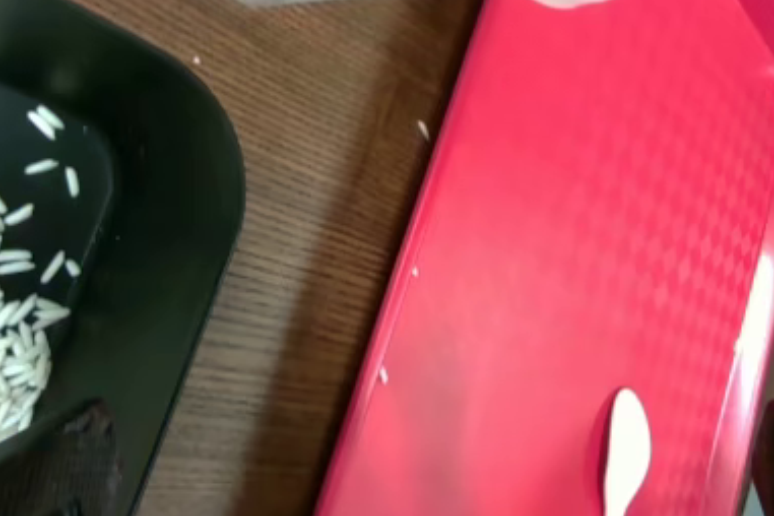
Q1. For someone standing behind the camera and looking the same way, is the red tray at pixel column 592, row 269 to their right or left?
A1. right

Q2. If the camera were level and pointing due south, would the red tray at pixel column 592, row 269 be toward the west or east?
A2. west

